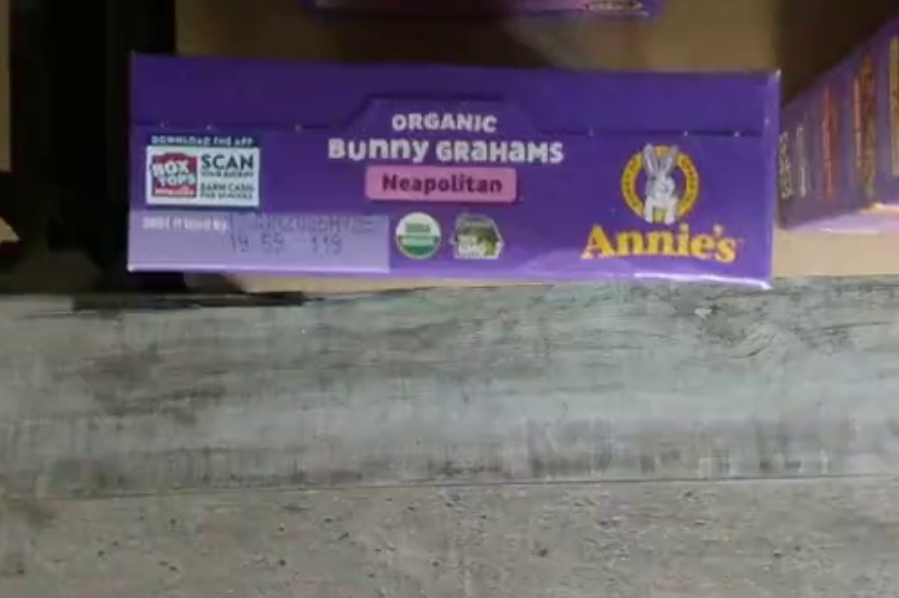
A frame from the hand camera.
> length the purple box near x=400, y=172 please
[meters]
I make the purple box near x=400, y=172 about 0.135 m.
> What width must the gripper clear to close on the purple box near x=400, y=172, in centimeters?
Around 4.4 cm, I'd say.
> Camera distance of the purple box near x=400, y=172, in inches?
Roughly 8.9 in.
